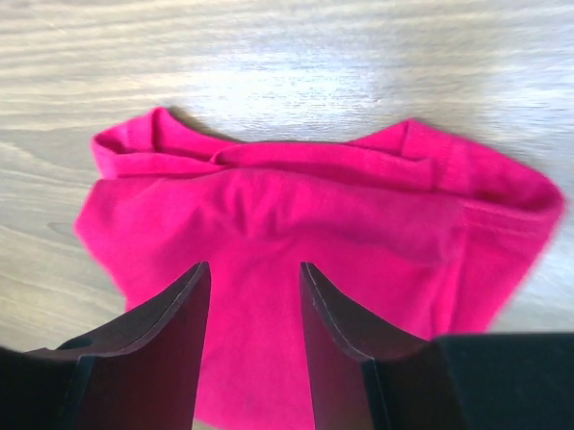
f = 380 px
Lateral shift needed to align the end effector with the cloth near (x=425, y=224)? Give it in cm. Right: 6.9 cm
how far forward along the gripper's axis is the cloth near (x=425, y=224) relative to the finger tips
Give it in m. 0.015 m
